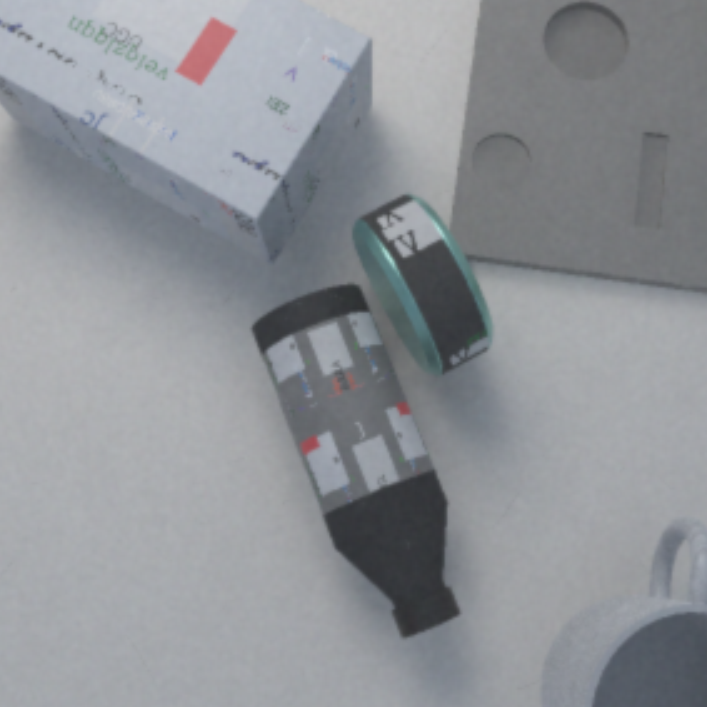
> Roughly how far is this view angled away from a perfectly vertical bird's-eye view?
10°.
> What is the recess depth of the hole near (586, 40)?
0.8 cm.
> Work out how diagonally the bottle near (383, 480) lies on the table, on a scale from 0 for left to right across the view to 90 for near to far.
68°.
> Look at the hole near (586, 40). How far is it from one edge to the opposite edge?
4.6 cm.
